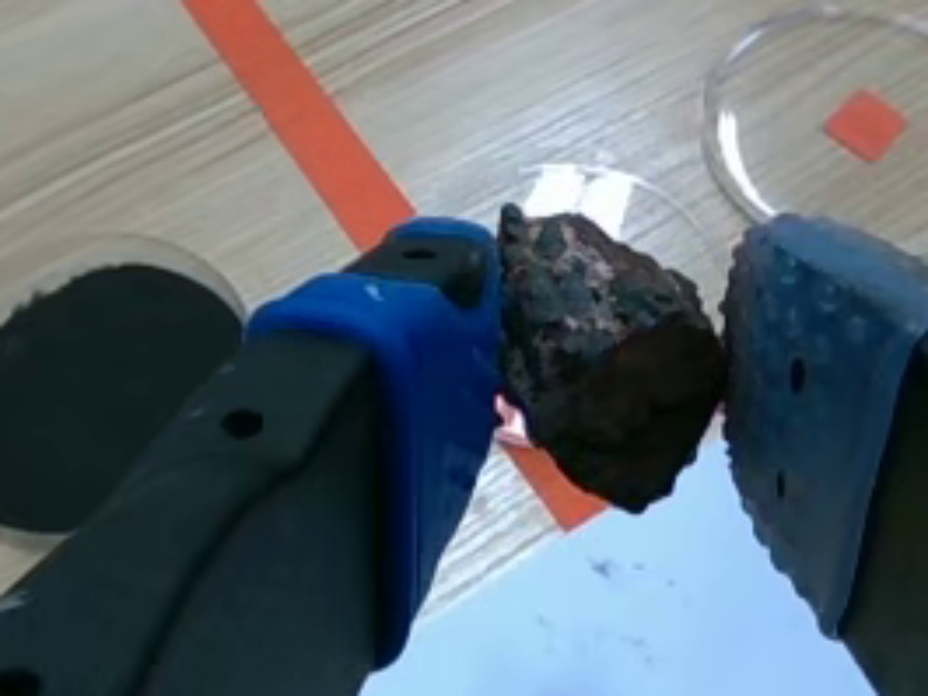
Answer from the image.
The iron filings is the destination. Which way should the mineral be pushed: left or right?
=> Left.
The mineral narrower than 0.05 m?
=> Yes.
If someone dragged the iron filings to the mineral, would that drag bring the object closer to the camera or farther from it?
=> Closer.
